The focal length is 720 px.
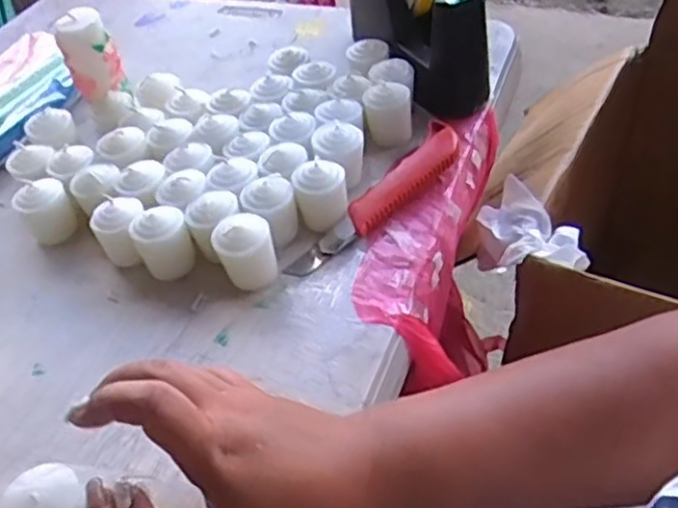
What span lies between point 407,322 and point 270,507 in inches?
6.92

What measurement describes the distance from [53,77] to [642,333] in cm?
57.8

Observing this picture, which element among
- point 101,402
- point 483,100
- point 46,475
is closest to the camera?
point 101,402

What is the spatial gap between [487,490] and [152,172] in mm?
340

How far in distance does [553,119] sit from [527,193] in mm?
200

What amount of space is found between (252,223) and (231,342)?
0.079 m

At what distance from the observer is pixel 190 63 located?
29.10 inches

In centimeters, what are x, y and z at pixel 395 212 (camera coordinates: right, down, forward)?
(4.2, -3.1, 52.6)

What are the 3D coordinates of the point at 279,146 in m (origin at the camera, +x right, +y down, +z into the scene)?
(-0.044, -0.080, 0.534)

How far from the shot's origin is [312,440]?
0.339m

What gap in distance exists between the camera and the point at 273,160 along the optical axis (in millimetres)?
530

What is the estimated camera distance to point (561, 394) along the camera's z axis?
0.352m

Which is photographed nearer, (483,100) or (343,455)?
(343,455)

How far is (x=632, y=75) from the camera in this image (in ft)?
2.347

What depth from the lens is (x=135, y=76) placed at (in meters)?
0.751

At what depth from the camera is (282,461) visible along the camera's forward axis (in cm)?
32.8

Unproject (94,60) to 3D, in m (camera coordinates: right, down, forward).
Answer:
(-0.206, -0.164, 0.610)

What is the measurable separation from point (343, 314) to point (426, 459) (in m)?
0.146

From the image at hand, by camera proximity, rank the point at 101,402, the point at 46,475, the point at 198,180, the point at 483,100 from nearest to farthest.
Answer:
1. the point at 101,402
2. the point at 46,475
3. the point at 198,180
4. the point at 483,100

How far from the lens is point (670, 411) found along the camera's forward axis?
0.342 meters

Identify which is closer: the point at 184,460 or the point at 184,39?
the point at 184,460

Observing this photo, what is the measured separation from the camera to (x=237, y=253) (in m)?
0.472

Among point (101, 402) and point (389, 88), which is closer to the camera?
point (101, 402)
